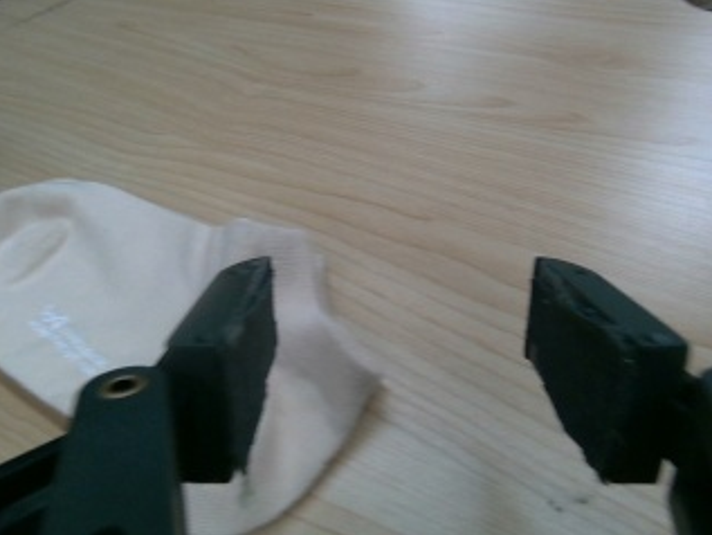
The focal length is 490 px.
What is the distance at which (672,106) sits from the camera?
232 millimetres

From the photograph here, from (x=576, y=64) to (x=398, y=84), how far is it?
3.87 inches

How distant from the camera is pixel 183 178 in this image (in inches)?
9.27

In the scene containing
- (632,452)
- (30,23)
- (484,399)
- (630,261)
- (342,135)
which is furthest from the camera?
(30,23)

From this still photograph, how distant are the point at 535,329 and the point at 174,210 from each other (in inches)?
6.97

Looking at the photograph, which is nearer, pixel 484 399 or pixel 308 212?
pixel 484 399

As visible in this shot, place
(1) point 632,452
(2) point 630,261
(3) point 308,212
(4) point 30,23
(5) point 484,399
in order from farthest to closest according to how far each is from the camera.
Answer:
(4) point 30,23 > (3) point 308,212 > (2) point 630,261 > (5) point 484,399 > (1) point 632,452

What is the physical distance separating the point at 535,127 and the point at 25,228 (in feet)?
0.796

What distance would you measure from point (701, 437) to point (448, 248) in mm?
129

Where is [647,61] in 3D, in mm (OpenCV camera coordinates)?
(158, -111, 259)

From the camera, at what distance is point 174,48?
13.15 inches

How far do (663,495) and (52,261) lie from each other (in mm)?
231

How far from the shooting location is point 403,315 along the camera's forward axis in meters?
0.170

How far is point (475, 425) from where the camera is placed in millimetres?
142

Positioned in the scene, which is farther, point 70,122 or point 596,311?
point 70,122

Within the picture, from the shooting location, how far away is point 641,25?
0.287m

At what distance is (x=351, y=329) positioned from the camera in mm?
168

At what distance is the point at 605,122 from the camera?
0.229 m

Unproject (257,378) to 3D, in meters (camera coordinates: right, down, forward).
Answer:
(-0.017, 0.019, 0.084)

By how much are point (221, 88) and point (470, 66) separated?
0.146 meters

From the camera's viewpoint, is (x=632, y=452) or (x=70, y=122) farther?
(x=70, y=122)

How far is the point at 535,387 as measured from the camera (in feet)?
0.484

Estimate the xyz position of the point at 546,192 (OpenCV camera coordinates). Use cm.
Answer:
(8.0, -3.1, 20.2)
